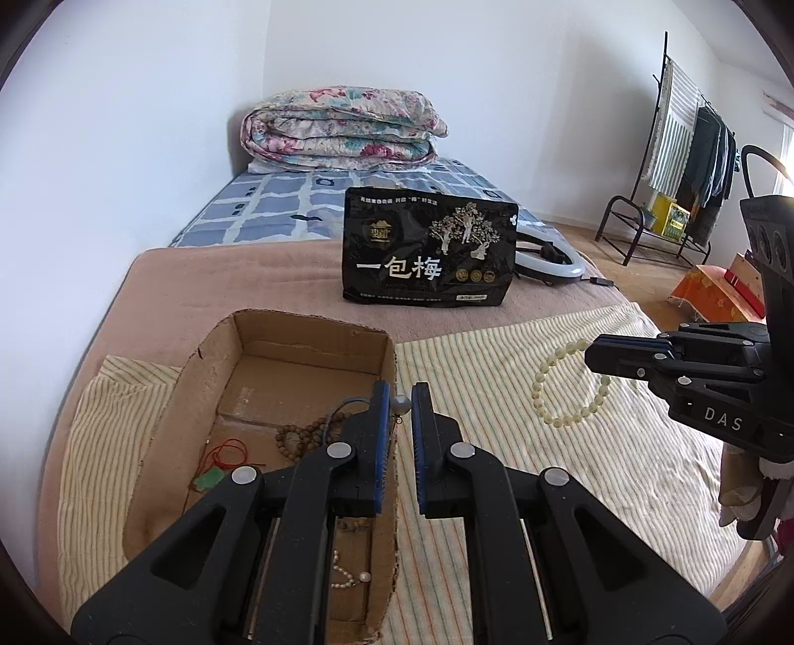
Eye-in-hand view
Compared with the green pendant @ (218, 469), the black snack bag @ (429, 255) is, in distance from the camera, farther.
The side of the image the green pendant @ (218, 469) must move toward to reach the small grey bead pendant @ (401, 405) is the right.
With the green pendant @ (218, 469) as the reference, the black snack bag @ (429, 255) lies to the right in the picture.
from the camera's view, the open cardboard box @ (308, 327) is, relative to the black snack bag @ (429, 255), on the left.
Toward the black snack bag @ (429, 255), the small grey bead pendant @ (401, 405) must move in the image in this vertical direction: up.
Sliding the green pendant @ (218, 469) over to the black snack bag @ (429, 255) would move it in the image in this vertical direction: up.
